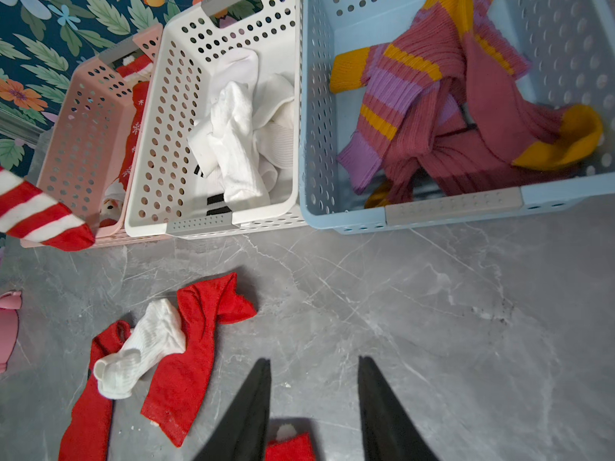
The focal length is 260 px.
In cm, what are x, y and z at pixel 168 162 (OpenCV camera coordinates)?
(-18.3, -8.5, 33.8)

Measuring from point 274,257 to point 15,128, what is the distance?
0.764 meters

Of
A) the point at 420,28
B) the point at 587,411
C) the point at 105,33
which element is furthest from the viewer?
the point at 105,33

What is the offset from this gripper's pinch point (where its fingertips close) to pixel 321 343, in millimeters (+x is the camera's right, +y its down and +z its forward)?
(14, 56, 164)

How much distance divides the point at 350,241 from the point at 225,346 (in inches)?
7.16

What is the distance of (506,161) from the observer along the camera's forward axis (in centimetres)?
19.9

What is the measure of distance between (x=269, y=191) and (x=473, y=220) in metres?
0.217

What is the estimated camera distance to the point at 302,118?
0.229 meters

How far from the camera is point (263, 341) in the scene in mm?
283

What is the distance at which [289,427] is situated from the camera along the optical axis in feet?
0.821

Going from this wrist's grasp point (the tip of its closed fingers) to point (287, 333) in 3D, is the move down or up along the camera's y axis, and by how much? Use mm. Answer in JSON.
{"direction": "down", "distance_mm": 53}

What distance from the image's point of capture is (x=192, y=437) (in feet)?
0.939

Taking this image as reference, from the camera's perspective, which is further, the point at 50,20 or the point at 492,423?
the point at 50,20

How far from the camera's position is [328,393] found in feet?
0.809

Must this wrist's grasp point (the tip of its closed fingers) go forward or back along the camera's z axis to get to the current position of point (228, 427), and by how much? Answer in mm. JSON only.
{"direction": "back", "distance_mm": 31}

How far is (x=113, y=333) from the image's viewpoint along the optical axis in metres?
0.346

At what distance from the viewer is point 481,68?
216mm

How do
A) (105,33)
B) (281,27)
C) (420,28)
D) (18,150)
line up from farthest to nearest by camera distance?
(18,150), (105,33), (281,27), (420,28)

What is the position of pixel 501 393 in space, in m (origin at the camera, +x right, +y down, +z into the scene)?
(0.149, 0.118, 0.202)

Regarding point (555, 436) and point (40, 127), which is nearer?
point (555, 436)

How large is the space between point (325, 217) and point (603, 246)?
0.216 m

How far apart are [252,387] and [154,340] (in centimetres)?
28.7

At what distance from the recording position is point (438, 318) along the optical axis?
22.9 centimetres

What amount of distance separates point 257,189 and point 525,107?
0.823 ft

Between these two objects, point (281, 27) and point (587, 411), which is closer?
point (587, 411)

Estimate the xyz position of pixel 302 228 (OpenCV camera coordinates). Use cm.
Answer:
(-0.5, -0.3, 29.9)

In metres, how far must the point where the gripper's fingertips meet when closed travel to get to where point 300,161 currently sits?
0.162
